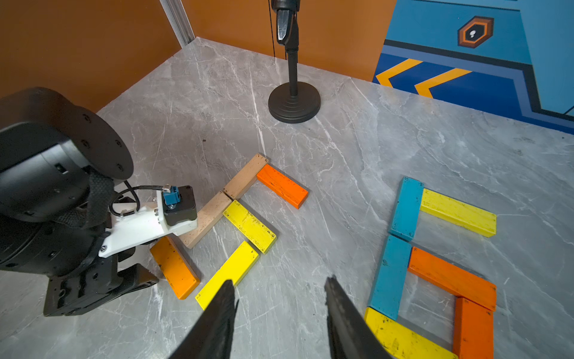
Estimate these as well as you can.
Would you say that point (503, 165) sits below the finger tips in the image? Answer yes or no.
No.
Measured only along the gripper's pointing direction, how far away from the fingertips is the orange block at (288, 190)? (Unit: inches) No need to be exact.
9 inches.
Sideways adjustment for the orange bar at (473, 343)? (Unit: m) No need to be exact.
0.20 metres right.
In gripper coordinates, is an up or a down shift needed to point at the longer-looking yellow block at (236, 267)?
Down.
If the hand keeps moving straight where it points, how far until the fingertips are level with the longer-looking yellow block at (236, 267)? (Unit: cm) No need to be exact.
13 centimetres.
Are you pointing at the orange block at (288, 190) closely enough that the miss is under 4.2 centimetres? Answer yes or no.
No.
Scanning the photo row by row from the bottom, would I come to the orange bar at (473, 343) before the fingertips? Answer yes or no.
Yes.
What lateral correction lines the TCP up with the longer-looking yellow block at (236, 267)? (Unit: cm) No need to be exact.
6 centimetres left.
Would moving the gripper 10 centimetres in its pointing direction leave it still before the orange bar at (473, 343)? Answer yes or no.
No.
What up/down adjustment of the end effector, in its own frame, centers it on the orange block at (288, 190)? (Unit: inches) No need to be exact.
3 inches down.
